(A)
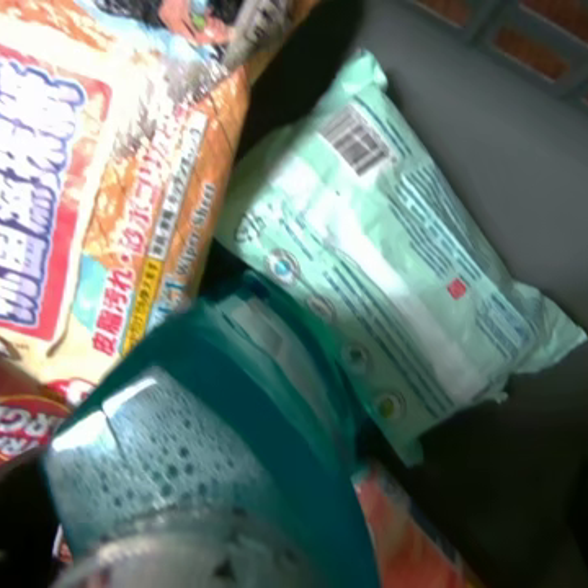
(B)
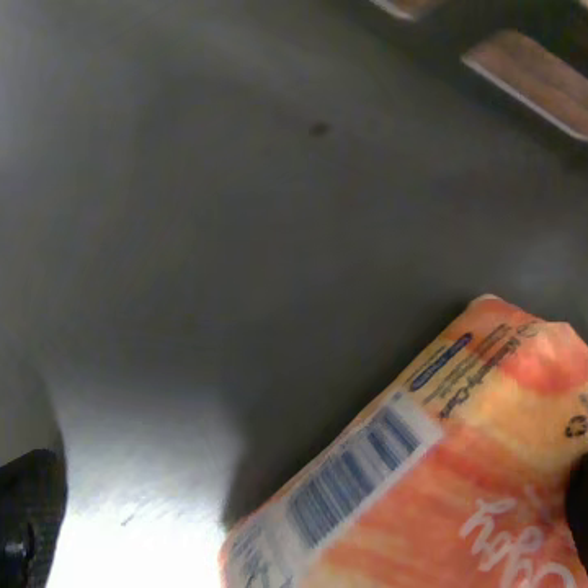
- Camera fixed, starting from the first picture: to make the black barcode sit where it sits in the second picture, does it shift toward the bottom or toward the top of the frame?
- Toward the bottom.
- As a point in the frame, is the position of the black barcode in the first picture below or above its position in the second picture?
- Above.
